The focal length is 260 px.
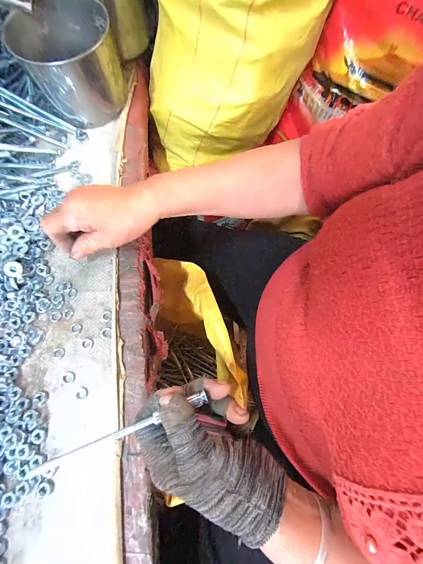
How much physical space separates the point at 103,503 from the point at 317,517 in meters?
0.204

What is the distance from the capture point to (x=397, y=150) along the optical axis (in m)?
0.205

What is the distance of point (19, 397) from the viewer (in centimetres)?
27.5

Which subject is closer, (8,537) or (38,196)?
(8,537)

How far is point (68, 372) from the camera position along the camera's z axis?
11.30 inches

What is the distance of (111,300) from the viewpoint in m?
0.321

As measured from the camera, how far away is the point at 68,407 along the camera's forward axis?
0.276m

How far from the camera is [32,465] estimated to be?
0.253m

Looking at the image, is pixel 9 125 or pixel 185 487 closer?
pixel 185 487

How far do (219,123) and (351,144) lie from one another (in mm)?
251

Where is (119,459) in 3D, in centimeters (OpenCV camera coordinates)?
(-9.7, 18.6, 25.8)

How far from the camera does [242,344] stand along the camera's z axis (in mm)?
463

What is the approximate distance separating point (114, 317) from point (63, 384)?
0.302ft

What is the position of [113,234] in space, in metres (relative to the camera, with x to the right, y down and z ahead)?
(-0.108, -0.051, 0.286)

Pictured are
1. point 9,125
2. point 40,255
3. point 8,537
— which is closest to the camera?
point 8,537

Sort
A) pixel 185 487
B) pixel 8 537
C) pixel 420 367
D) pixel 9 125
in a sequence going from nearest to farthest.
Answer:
1. pixel 420 367
2. pixel 185 487
3. pixel 8 537
4. pixel 9 125

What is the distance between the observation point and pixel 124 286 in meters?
0.330

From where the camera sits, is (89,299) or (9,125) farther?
(9,125)

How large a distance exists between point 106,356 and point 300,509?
0.239 m

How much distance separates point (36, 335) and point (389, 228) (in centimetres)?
36.8

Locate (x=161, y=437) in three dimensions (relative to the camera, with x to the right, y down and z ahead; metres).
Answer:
(-0.041, 0.128, 0.203)

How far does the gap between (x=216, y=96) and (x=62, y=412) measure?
18.71 inches

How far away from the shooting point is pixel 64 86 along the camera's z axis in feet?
1.227
